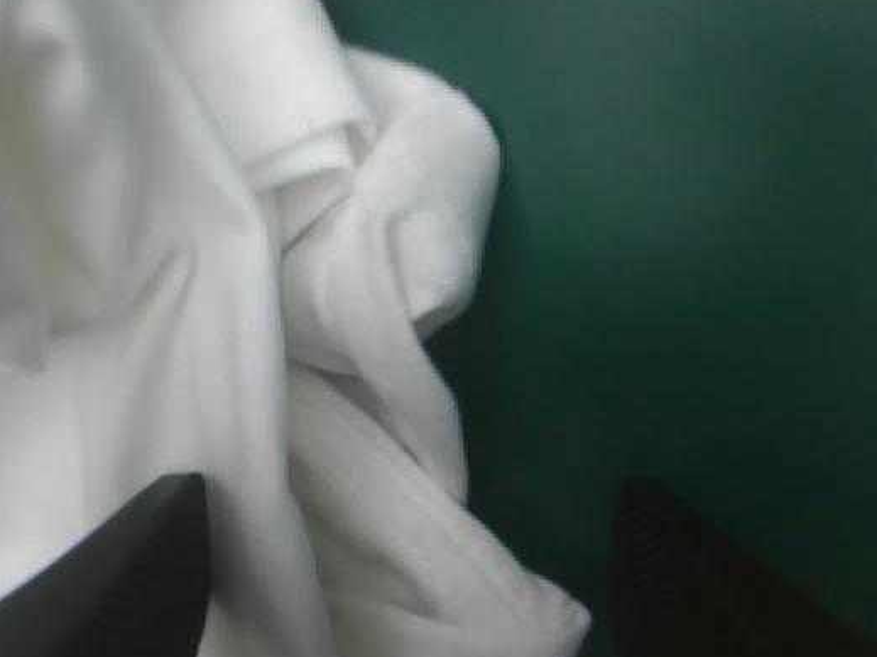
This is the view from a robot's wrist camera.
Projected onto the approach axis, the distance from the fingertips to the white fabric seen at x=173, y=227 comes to 0.012 m.
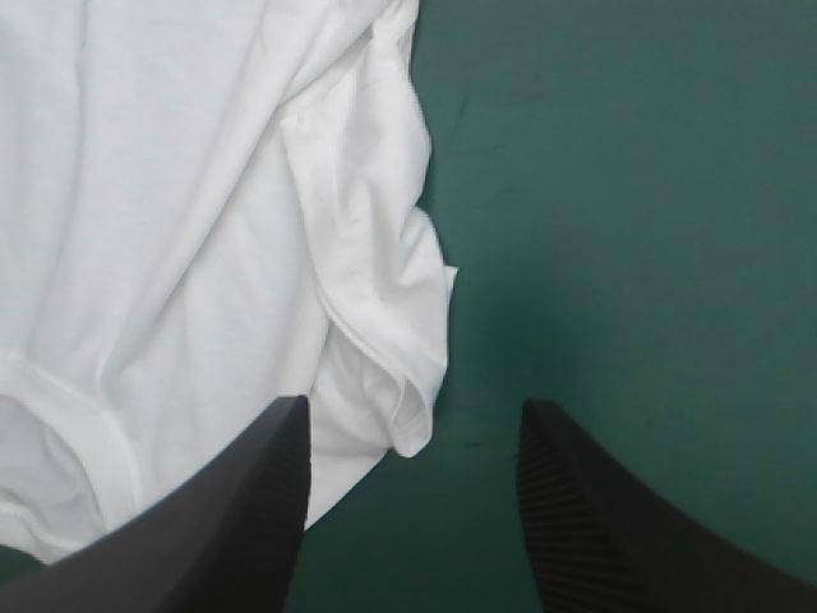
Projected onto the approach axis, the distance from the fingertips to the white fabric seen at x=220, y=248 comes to 0.192 m.
